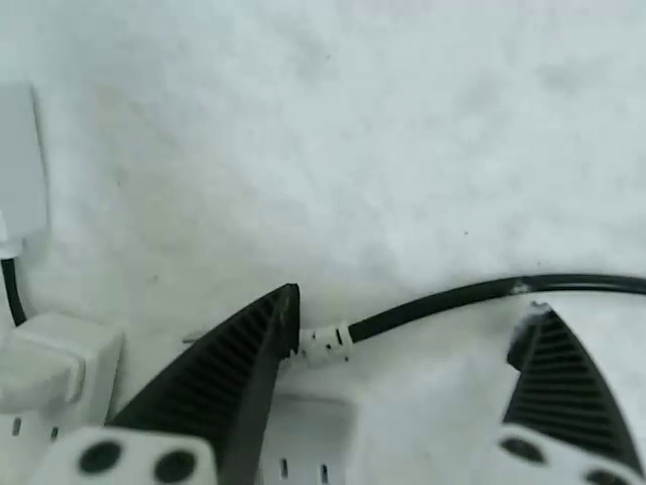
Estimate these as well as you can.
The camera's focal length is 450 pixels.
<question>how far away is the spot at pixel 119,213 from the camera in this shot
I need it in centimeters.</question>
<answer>14.2</answer>
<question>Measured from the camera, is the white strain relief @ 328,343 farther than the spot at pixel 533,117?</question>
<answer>Yes</answer>
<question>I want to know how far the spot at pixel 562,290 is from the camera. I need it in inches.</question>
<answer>4.7</answer>
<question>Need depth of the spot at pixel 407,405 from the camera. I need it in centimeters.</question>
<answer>13.9</answer>
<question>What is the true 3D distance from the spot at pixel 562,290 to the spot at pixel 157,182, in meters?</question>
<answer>0.117</answer>
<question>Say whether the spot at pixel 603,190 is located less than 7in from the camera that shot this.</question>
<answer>Yes</answer>
